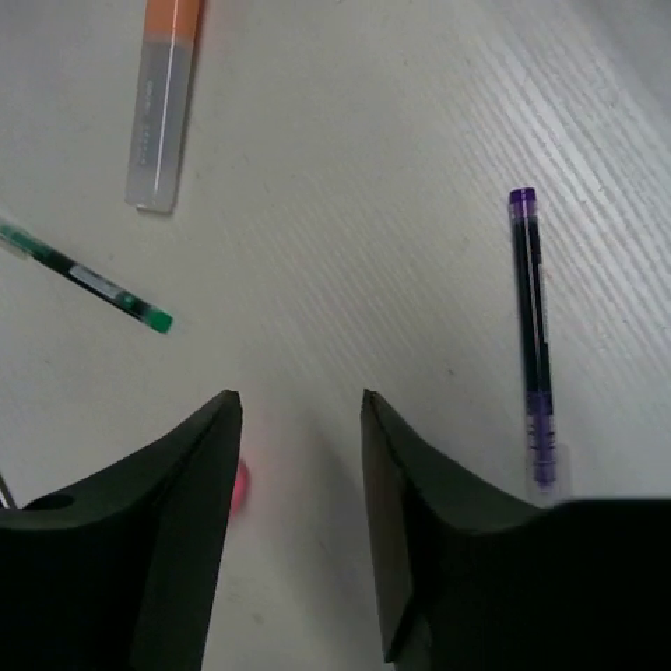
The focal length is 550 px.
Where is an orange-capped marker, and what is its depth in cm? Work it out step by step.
Position in the image: (164, 105)
Edges: (136, 102), (187, 108)
Span in pixels = sqrt((187 - 136)^2 + (108 - 102)^2) = 51 px
Real span ≈ 2.3 cm
Depth = focal length * real span / span in pixels = 550 * 2.3 / 51 = 24.8 cm
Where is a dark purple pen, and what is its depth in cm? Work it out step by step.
Position in the image: (530, 337)
Edges: (522, 189), (545, 493)
Span in pixels = sqrt((545 - 522)^2 + (493 - 189)^2) = 305 px
Real span ≈ 11.6 cm
Depth = focal length * real span / span in pixels = 550 * 11.6 / 305 = 20.9 cm
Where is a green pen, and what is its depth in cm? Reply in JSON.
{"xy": [66, 270], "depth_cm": 27.5}
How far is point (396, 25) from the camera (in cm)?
22.0
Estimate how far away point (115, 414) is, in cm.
28.0
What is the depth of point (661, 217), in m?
0.194
